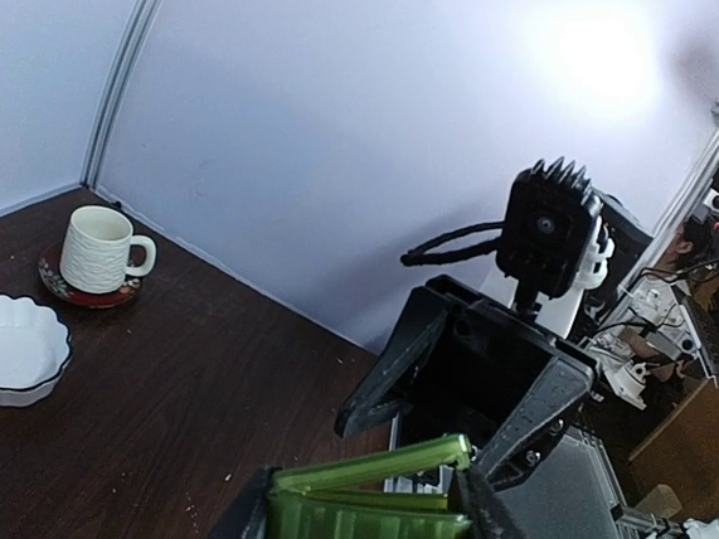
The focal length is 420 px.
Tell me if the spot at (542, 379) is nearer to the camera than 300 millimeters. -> Yes.
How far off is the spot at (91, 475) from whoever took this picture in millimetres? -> Approximately 316 millimeters.
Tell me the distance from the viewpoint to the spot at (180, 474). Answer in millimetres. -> Approximately 375 millimeters.
